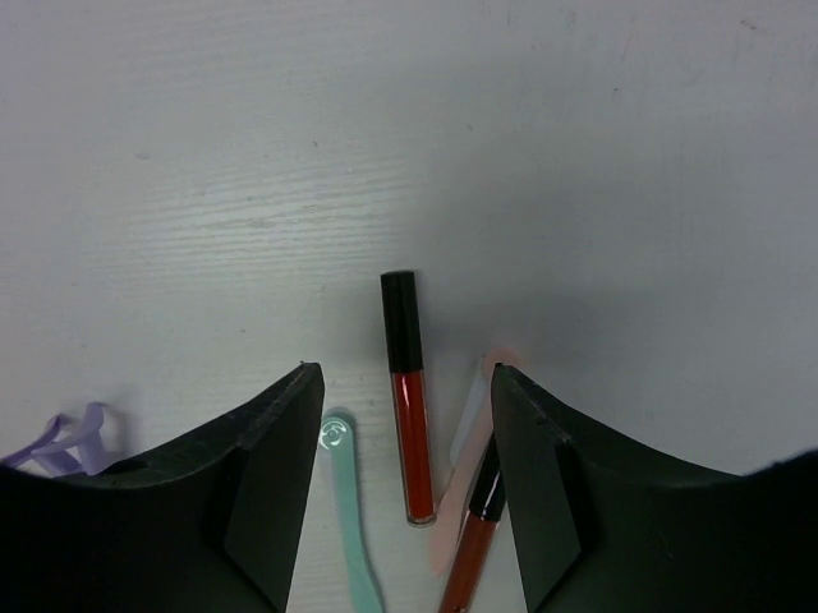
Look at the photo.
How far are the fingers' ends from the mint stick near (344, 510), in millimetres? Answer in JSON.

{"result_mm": 95}

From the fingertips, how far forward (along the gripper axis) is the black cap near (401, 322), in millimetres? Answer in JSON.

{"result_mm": 38}

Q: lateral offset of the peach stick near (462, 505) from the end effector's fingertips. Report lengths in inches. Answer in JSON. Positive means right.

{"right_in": 1.0}

